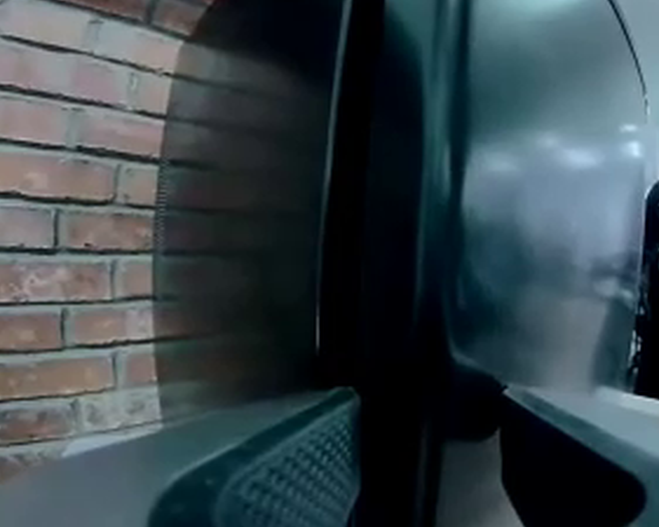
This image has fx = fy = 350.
depth from camera for the spot at pixel column 617, row 418
Give it in centimeters. Just the number.

6.0

How far away does the spot at pixel column 120, row 137 sit from the point where this was shot? Give it in centimeters. Just the number.

42.9

Along the viewing direction, how far away is the spot at pixel column 299, row 345? Give it in centimeters. Just the number.

11.8

If I'm looking through this camera, how far away is the spot at pixel column 256, row 19? Give it in centimeters. Just the number.

13.8

How distant is the spot at pixel column 479, row 165 from the spot at pixel column 444, row 464? Give it in centimeters. Just the number.

8.5

Of the two, the spot at pixel column 444, row 464 and the spot at pixel column 139, row 122, which one is farther back?

spot at pixel column 139, row 122

